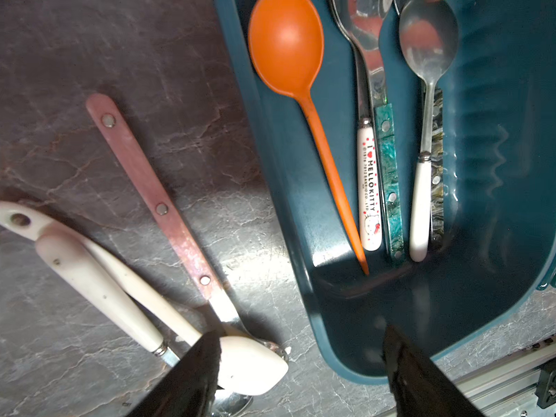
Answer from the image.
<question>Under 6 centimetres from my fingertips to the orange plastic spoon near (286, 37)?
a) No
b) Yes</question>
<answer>a) No</answer>
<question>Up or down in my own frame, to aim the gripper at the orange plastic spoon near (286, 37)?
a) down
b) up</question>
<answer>b) up</answer>
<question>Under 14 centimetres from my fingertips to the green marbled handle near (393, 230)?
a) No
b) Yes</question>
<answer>b) Yes</answer>
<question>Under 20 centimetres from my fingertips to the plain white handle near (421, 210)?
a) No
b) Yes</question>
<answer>b) Yes</answer>
